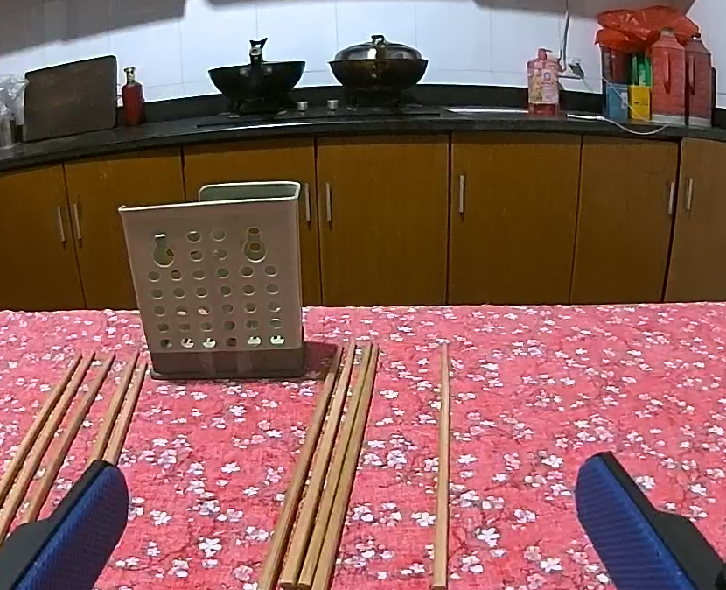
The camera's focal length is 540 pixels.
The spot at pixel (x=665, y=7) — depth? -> 180 cm
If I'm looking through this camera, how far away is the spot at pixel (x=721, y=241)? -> 163 cm
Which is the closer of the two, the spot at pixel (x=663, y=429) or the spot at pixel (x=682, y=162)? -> The spot at pixel (x=663, y=429)
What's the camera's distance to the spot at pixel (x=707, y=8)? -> 162 cm
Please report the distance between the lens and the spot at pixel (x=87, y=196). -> 143 cm
